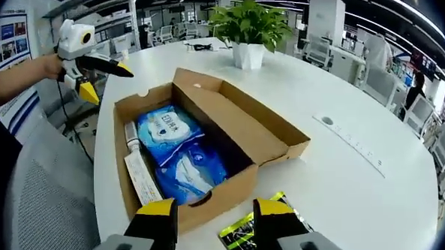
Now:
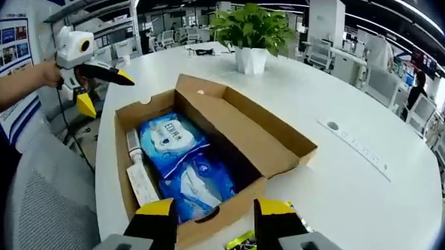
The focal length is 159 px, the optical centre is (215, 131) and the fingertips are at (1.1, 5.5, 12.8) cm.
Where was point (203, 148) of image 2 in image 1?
[198, 138]
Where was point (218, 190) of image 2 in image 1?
[212, 178]
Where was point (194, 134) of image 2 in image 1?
[190, 125]
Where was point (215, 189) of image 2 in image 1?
[209, 177]
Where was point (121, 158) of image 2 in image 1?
[119, 148]
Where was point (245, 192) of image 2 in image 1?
[237, 178]
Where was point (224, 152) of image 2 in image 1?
[218, 141]
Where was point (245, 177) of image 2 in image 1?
[237, 164]
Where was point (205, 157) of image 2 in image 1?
[201, 147]
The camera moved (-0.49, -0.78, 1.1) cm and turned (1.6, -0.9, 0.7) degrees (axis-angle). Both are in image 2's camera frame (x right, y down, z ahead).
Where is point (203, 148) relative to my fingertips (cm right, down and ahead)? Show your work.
In image 1: (198, 138)
Lens distortion: small
Corrected for the turn = (198, 138) rotated by (-1.6, 0.9, -0.7) degrees = (201, 143)
Shift in y = 143 − 148 = -5 px, too small to triangulate
Depth ≈ 25.6 cm
Right of the camera = (x − centre x) × depth ÷ focal length = (203 − 215) × 25.6 ÷ 159 = -1.9 cm
Down from the camera = (y − centre y) × depth ÷ focal length = (148 − 131) × 25.6 ÷ 159 = 2.7 cm
From the fingertips = (right, down, depth) − fingertips = (-1.9, 2.7, 25.6) − (1.1, 5.5, 12.8) = (-3.0, -2.8, 12.8) cm
Is that point where the fingertips would close? no
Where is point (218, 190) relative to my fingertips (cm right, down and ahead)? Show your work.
In image 1: (212, 178)
Lens distortion: small
Corrected for the turn = (212, 178) rotated by (-1.6, 0.9, -0.7) degrees = (215, 183)
Shift in y = 183 − 190 = -7 px, too small to triangulate
Depth ≈ 20.0 cm
Right of the camera ≈ 0.4 cm
Down from the camera ≈ 7.8 cm
From the fingertips = (right, down, depth) − fingertips = (0.4, 7.8, 20.0) − (1.1, 5.5, 12.8) = (-0.7, 2.3, 7.2) cm
Is that point where the fingertips would close? no
